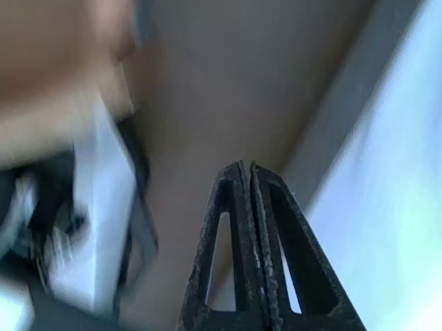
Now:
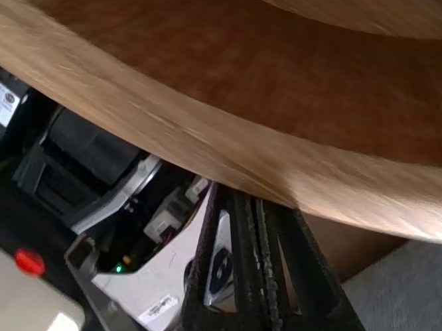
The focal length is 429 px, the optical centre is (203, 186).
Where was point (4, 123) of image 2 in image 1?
out of view
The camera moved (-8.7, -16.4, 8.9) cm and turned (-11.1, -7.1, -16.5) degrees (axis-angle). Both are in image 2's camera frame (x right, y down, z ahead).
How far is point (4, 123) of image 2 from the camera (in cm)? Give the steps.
Same point in image 1: out of view, so can't triangulate
Depth by eye ≈ 60.0 cm
